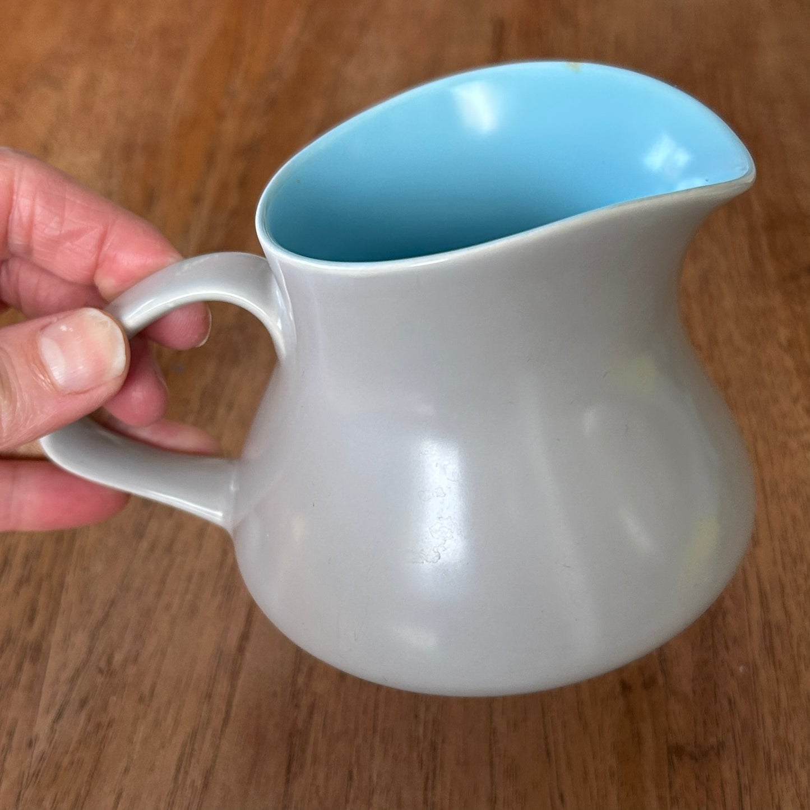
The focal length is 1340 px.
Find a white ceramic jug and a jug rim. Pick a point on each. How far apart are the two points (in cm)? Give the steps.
White ceramic jug: pixel (471, 383), depth ≈ 22.4 cm
Jug rim: pixel (514, 237), depth ≈ 20.5 cm
Difference across the image ≈ 2.3 cm
Depth difference = 22.4 - 20.5 = 1.9 cm
Total distance = sqrt(difference across the image^2 + depth difference^2) = sqrt(2.3^2 + 1.9^2) = 3.0 cm
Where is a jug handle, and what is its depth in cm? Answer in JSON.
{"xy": [150, 462], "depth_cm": 28.8}
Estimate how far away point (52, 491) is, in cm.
33.0
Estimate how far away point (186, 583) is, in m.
0.311
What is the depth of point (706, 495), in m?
0.240
